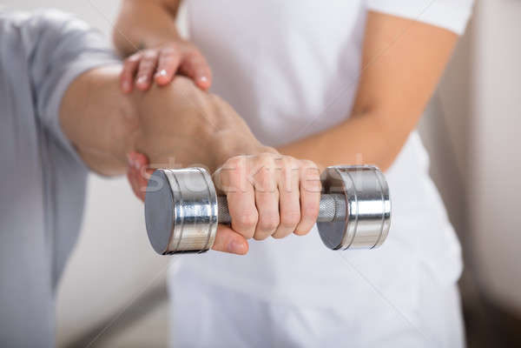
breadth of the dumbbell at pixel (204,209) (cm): 6.3
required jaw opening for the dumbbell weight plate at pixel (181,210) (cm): 6.7
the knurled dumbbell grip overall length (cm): 10.9
